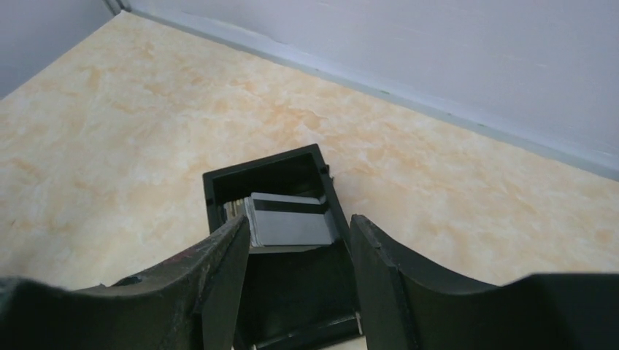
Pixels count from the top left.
[request] hey which is further back, the spot at pixel (335, 40) or the spot at pixel (128, 257)
1. the spot at pixel (335, 40)
2. the spot at pixel (128, 257)
[reply] 1
[request] hey which is further back, the spot at pixel (430, 160) or the spot at pixel (380, 81)
1. the spot at pixel (380, 81)
2. the spot at pixel (430, 160)
[reply] 1
[request] hey which is further back, the spot at pixel (406, 38) or the spot at pixel (254, 79)
1. the spot at pixel (406, 38)
2. the spot at pixel (254, 79)
[reply] 2
